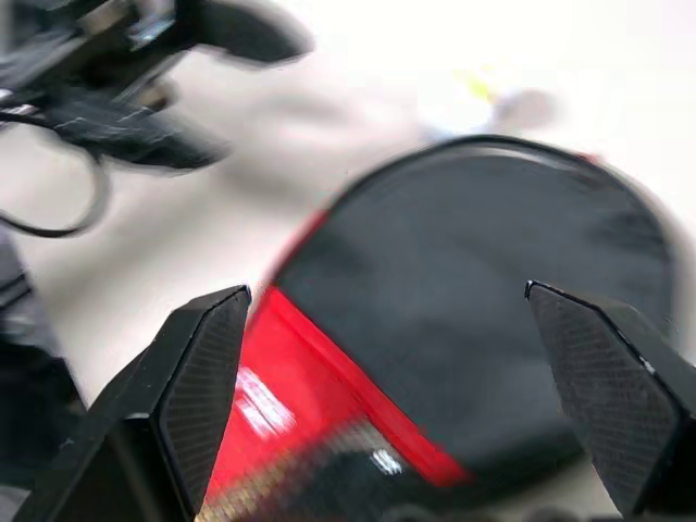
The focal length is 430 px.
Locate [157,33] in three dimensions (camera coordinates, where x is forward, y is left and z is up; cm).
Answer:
(19.6, 8.5, 10.5)

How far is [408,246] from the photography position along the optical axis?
0.23 metres

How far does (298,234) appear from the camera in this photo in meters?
0.26

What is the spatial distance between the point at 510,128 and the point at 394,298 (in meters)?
0.14

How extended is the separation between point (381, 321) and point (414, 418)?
0.160 feet

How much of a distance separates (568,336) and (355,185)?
0.19 metres

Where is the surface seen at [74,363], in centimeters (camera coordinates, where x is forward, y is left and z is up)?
(25.5, 16.1, -6.2)

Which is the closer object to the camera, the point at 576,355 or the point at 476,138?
the point at 576,355

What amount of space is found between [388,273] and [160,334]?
16.0 cm

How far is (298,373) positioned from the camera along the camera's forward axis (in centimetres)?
20.6

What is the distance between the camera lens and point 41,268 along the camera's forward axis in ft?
0.99

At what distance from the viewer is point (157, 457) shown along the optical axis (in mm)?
61

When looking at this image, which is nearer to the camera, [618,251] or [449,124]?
[618,251]

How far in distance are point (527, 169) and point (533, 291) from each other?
0.15 meters

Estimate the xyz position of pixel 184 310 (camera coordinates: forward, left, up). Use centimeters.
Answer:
(8.1, 3.0, -0.9)

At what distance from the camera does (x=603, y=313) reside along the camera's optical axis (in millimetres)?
77

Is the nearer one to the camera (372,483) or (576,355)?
(576,355)

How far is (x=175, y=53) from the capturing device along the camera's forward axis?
0.21 meters

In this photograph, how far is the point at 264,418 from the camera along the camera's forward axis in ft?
0.65

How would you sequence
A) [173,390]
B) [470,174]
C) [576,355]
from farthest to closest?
1. [470,174]
2. [576,355]
3. [173,390]

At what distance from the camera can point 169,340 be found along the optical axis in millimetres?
72

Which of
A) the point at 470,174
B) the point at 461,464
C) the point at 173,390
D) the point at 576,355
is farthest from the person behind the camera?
the point at 470,174

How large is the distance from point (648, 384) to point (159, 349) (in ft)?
0.25
